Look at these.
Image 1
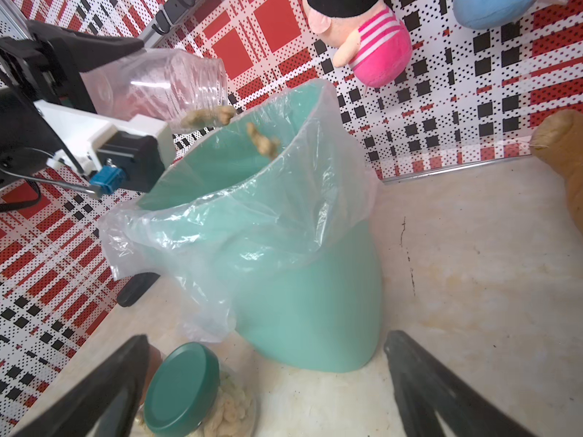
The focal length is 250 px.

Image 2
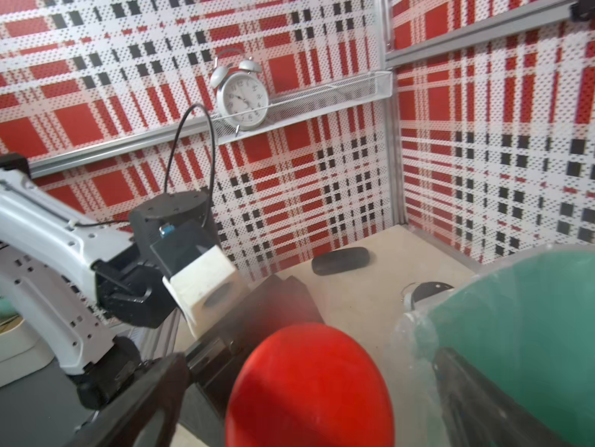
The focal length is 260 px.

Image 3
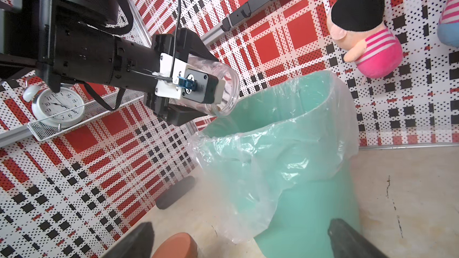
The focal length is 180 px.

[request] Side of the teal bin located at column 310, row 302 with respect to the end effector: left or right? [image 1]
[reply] Right
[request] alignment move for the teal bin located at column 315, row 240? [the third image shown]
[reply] Right: 0.104 m and down: 0.149 m
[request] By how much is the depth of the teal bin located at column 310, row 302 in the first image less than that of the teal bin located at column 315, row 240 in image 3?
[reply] 0.042 m
